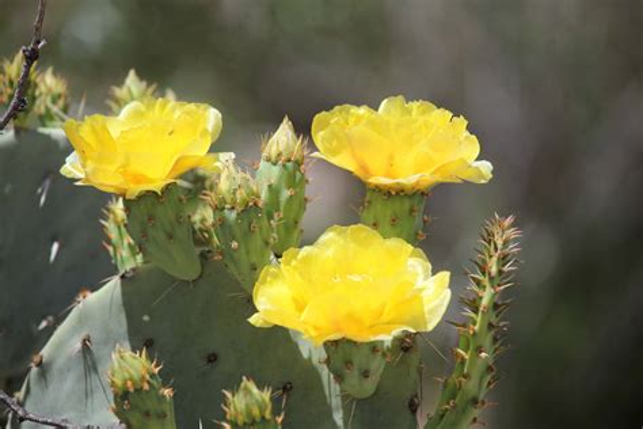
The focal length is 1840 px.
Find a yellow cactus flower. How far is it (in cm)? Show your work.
Location: (352, 288)
Edge pixels: (254, 291), (448, 285)
Apparent size = √((448 - 254)² + (291 - 285)²) = 194 px
Real size ≈ 7.3 cm
Distance = focal length · real size / apparent size = 1840 · 7.3 / 194 = 69.2 cm
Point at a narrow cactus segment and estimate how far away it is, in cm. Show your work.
Location: (284, 185)
Edge pixels: (284, 118), (284, 251)
Apparent size = 251 - 118 = 133 px
Real size ≈ 5.6 cm
Distance = focal length · real size / apparent size = 1840 · 5.6 / 133 = 77.5 cm
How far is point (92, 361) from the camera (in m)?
0.798
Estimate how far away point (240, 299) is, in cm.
78.4
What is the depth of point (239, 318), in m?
0.780
